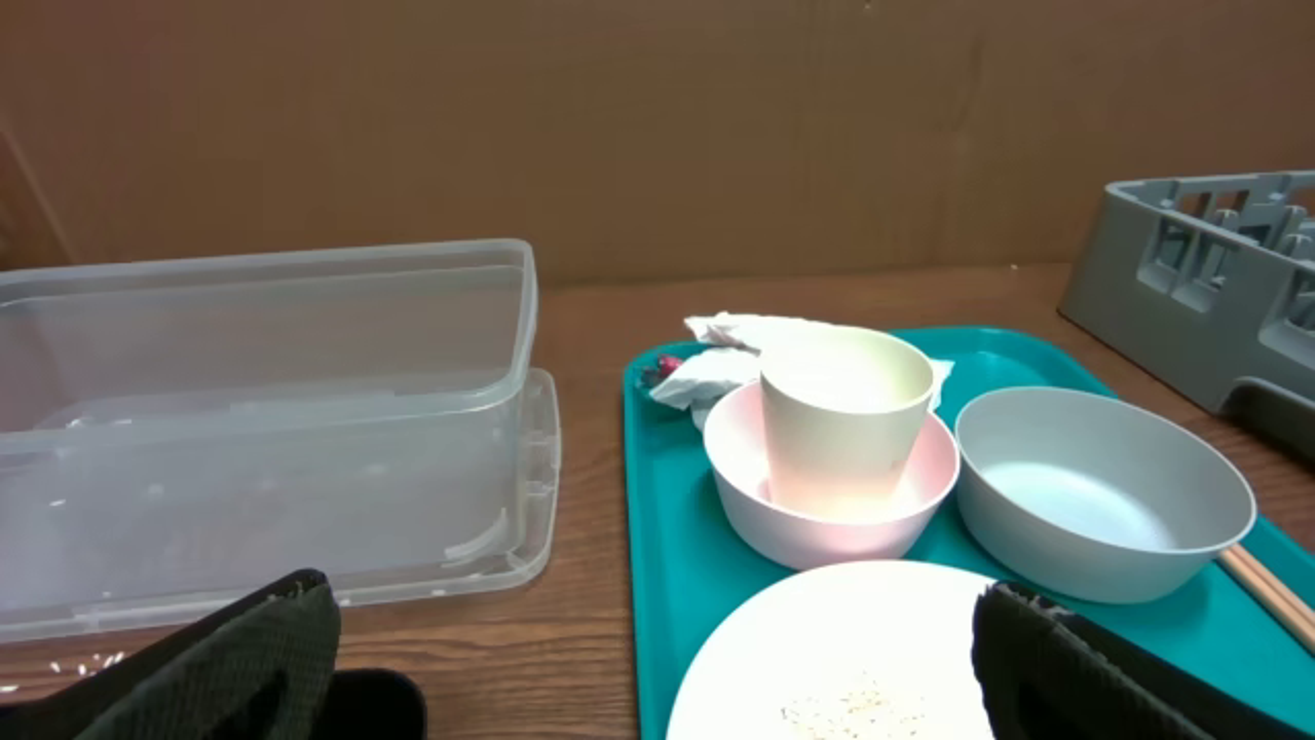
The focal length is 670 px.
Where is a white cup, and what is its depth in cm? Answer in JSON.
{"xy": [847, 377], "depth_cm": 32.5}
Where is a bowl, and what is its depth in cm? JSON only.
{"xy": [1106, 502], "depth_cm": 34.2}
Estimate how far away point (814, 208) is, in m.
0.597
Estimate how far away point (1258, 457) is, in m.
0.384
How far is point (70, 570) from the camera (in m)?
0.287
